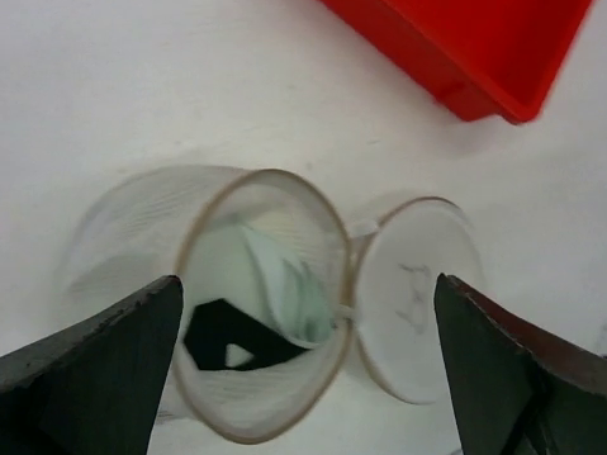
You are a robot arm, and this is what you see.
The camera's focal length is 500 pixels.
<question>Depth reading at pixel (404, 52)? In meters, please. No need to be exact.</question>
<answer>Approximately 0.40 meters.</answer>
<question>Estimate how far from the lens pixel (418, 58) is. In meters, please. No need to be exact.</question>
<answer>Approximately 0.39 meters.</answer>
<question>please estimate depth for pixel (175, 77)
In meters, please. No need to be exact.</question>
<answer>Approximately 0.37 meters.</answer>
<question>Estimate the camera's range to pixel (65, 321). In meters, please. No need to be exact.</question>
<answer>Approximately 0.34 meters.</answer>
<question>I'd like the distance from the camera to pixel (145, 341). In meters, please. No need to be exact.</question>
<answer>Approximately 0.13 meters.</answer>
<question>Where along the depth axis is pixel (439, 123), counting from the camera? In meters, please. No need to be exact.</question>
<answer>Approximately 0.44 meters.</answer>
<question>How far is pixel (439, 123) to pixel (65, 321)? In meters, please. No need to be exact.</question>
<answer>Approximately 0.34 meters.</answer>
